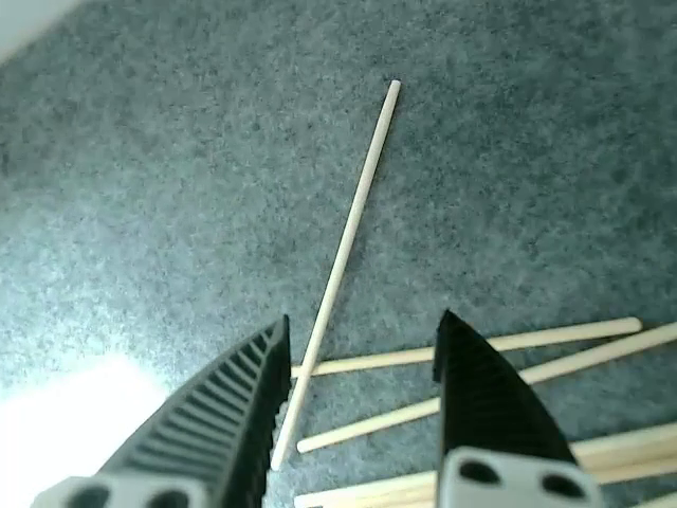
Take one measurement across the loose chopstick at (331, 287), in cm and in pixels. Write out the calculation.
Actual span: about 20.1 cm
Edge pixels: (274, 469), (397, 81)
Span in pixels = sqrt((397 - 274)^2 + (469 - 81)^2) = 407 px
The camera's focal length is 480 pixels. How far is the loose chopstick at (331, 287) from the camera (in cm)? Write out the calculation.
Distance from the camera = focal length * actual span / span in pixels = 480 * 20.1 / 407 = 23.7 cm
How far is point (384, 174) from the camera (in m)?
0.23
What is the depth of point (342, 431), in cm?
23.1
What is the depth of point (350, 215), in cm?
23.4
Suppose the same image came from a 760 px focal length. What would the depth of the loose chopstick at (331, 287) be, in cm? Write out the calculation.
Distance from the camera = focal length * actual span / span in pixels = 760 * 20.1 / 407 = 37.5 cm
